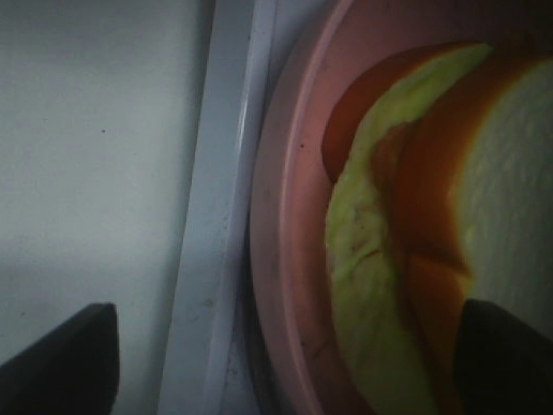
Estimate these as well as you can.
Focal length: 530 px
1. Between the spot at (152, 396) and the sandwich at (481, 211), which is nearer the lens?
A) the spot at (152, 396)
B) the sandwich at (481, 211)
B) the sandwich at (481, 211)
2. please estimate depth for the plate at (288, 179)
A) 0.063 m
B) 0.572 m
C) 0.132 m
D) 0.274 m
C) 0.132 m
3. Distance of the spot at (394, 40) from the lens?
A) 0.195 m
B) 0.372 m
A) 0.195 m
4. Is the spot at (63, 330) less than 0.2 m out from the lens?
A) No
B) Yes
B) Yes
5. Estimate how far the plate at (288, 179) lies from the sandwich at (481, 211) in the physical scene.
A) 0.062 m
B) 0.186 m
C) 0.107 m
A) 0.062 m
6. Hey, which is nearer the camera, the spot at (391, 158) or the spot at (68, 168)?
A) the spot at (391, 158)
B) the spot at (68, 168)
A) the spot at (391, 158)
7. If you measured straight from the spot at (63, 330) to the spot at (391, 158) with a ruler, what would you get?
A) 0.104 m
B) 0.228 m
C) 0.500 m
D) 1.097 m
A) 0.104 m
